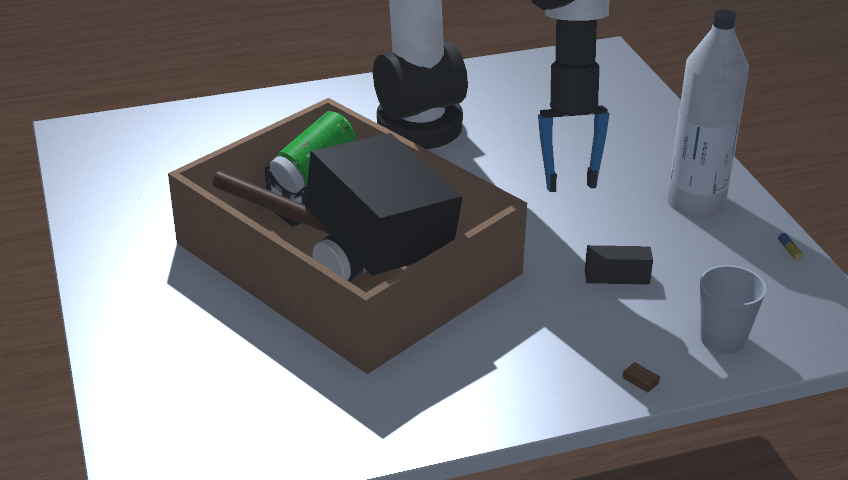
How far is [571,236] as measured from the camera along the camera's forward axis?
1.922 m

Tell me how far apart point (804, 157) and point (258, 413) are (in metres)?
2.352

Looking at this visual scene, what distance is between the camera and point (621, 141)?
2.137m

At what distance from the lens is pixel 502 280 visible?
1818 mm

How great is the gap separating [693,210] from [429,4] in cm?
50.7

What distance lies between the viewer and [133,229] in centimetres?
192.8

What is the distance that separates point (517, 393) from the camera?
164.9 cm

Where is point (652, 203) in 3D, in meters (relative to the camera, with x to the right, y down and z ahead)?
(0.346, -0.055, 1.993)

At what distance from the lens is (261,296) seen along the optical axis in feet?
5.865

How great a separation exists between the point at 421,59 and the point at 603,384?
25.52 inches

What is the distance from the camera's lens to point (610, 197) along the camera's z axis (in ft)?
6.580

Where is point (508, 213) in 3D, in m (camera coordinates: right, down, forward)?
(0.113, -0.035, 1.758)

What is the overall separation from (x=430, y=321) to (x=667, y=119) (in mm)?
685

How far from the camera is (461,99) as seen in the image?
2119mm

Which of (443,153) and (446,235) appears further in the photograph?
(443,153)

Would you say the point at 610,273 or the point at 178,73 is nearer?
the point at 610,273
